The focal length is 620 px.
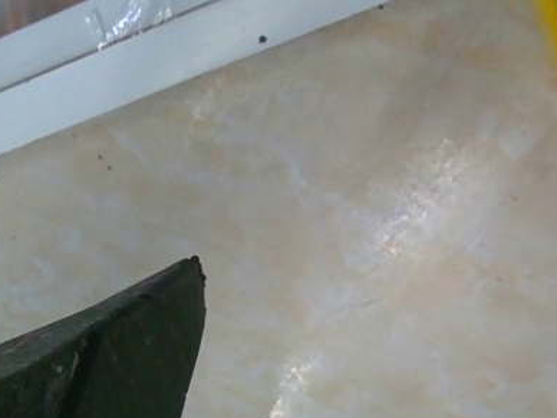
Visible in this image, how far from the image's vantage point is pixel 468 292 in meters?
0.253

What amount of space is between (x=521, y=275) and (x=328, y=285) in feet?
0.268

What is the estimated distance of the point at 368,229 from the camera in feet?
0.828

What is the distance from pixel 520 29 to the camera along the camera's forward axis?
0.206m

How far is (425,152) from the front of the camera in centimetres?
23.3

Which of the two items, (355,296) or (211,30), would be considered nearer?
(211,30)

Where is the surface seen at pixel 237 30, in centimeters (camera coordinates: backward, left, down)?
(-23.4, 1.4, -6.6)

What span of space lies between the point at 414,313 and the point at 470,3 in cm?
13.0

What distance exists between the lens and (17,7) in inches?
9.57

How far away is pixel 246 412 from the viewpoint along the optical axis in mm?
306

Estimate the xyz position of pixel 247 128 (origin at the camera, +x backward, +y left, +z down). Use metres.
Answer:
(-0.248, 0.011, -0.031)

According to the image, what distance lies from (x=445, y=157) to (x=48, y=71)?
0.516ft

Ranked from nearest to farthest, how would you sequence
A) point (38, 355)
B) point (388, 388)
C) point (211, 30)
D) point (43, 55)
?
point (38, 355), point (211, 30), point (43, 55), point (388, 388)

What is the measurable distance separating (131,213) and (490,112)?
0.504 ft

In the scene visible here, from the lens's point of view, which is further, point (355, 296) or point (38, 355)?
point (355, 296)

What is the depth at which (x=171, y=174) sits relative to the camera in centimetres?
26.5

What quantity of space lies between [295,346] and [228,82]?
0.120 meters

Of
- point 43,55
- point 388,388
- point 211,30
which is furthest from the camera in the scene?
point 388,388

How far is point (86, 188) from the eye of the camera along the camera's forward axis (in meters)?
0.278

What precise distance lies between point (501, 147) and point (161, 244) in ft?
0.486

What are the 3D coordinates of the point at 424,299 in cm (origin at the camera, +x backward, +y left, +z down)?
(-25.9, -6.2, 3.9)

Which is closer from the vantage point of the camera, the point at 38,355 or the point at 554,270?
the point at 38,355

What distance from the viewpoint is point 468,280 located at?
0.821 feet
